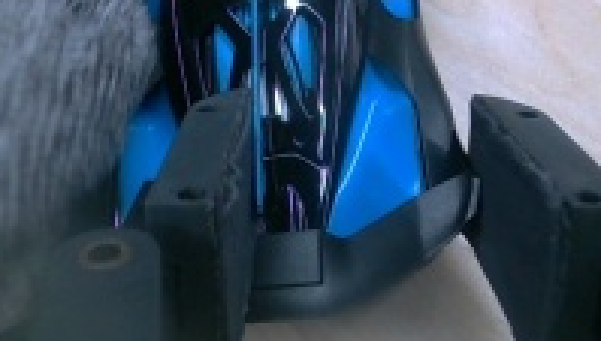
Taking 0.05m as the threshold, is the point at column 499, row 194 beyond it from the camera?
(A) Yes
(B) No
(A) Yes
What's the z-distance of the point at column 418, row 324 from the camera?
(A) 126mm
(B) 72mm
(A) 126mm
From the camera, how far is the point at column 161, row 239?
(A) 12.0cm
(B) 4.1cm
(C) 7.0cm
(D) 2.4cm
(C) 7.0cm
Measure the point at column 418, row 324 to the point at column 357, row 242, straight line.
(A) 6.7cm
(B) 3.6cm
(B) 3.6cm
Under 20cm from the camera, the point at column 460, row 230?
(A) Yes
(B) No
(A) Yes
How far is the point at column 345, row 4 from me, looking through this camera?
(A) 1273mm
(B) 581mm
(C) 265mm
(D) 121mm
(D) 121mm
